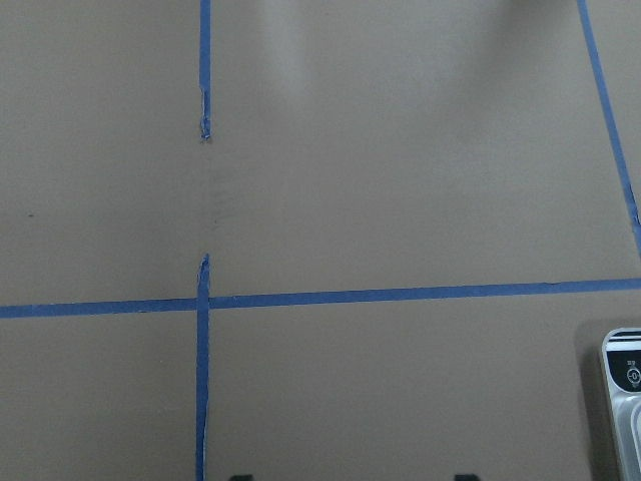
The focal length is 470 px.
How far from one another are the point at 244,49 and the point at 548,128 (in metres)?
0.306

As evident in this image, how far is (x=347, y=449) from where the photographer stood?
36.9 centimetres

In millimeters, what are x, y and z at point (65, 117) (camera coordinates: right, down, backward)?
(-231, -114, -421)

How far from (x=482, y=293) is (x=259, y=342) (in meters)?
0.197

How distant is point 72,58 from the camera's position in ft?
1.430

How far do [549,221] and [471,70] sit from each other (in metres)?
0.168

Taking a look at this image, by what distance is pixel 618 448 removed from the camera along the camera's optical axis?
0.365 metres

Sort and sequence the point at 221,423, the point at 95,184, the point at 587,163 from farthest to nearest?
1. the point at 587,163
2. the point at 95,184
3. the point at 221,423

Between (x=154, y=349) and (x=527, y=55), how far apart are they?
1.489ft

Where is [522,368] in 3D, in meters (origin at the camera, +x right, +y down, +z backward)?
(0.171, 0.106, -0.395)

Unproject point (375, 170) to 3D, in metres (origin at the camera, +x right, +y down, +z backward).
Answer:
(0.050, -0.067, -0.431)

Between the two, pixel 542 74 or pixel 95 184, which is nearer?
pixel 95 184

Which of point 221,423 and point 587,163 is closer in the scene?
point 221,423

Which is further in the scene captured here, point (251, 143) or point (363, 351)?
point (251, 143)

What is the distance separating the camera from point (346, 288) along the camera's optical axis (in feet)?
1.316

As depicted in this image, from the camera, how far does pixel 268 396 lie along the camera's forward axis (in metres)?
0.374

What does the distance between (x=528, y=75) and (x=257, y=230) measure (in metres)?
0.314

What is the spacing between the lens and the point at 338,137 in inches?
17.17

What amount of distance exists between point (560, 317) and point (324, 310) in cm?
20.8

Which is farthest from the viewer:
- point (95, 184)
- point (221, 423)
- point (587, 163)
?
point (587, 163)

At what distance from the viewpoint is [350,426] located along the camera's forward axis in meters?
0.373

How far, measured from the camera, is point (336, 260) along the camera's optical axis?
0.407 m

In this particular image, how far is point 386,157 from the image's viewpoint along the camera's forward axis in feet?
1.427
